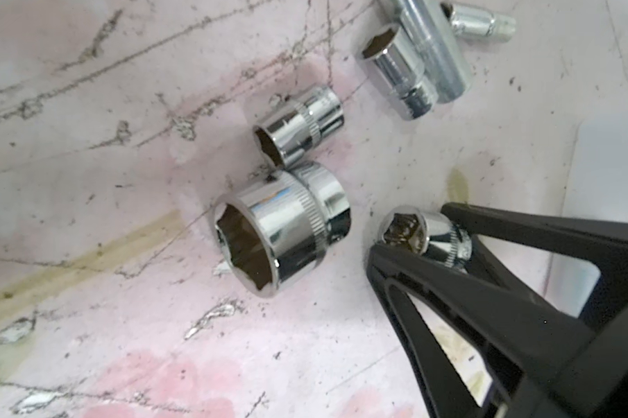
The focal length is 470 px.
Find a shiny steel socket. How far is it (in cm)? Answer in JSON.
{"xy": [280, 220], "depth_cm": 12.7}
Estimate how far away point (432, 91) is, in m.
0.166
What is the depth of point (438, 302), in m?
0.148
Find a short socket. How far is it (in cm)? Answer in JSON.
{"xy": [415, 229], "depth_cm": 18.3}
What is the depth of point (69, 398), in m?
0.137
